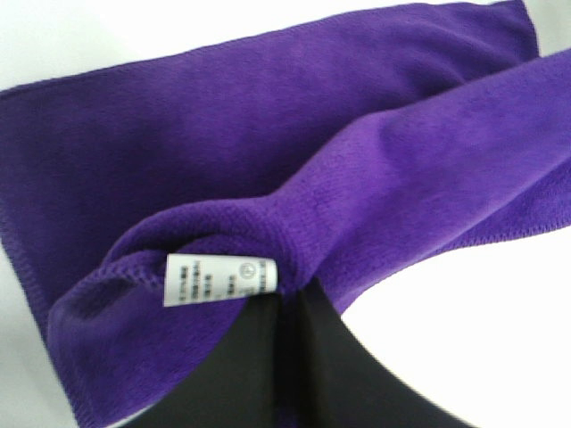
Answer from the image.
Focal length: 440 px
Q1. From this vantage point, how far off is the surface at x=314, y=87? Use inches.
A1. 8.9 inches

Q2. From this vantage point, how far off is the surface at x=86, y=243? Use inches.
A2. 7.0 inches

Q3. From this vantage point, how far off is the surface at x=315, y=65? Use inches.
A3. 9.0 inches

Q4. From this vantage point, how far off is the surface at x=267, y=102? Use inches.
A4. 8.5 inches

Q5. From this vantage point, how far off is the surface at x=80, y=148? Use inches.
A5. 7.2 inches

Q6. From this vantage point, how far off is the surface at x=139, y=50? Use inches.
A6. 7.8 inches

